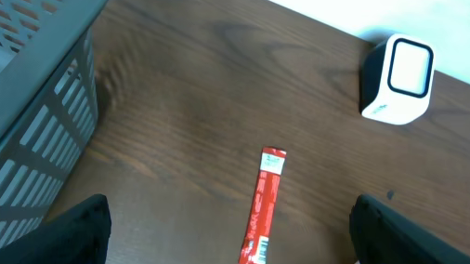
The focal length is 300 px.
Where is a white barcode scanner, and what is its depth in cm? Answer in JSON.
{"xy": [398, 67], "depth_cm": 45.4}
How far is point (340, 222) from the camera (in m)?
0.424
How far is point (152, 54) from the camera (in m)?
0.449
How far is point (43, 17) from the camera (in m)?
0.276
